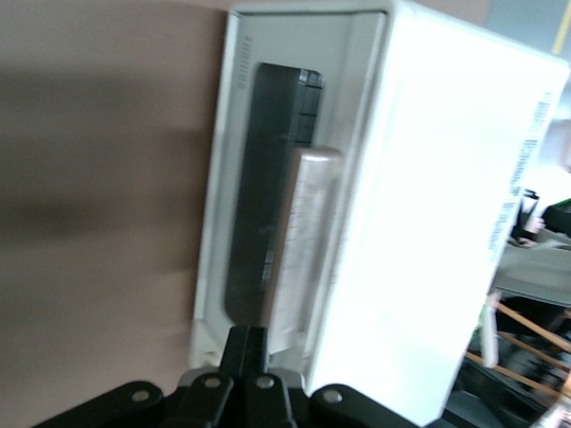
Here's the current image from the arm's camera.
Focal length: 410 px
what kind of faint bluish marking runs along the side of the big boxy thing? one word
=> text
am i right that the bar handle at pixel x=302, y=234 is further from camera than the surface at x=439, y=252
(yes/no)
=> No
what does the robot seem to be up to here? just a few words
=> reaching for the appliance door handle
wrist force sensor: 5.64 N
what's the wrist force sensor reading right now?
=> the wrist force sensor reads 5.64 N.
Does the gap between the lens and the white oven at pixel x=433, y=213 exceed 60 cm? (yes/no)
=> No
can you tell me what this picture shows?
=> a black gripper is in front of a white, microwave-like appliance with a dark window and a bar handle, seen at a tilt with some clutter off to the right.
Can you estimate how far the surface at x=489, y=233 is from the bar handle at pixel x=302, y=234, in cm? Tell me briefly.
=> About 19.1 cm, straight-line.
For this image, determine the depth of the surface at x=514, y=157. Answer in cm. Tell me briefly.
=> About 31.6 cm.
